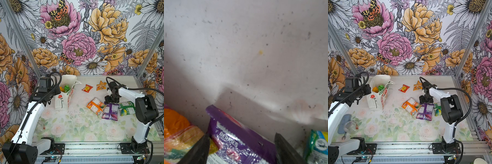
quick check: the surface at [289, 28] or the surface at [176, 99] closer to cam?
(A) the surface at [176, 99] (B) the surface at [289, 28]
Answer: (B)
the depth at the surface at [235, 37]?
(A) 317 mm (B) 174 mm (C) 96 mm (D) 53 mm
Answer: (C)
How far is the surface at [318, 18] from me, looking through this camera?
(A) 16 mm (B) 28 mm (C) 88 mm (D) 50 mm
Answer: (C)
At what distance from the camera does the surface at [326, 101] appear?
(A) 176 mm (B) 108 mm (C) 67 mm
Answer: (B)
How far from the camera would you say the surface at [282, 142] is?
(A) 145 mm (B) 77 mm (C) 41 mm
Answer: (B)
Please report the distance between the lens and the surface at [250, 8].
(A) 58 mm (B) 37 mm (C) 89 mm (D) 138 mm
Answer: (C)
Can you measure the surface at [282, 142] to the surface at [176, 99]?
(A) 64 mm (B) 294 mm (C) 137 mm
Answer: (C)
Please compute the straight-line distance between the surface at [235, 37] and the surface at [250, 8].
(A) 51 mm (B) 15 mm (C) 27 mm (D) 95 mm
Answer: (C)
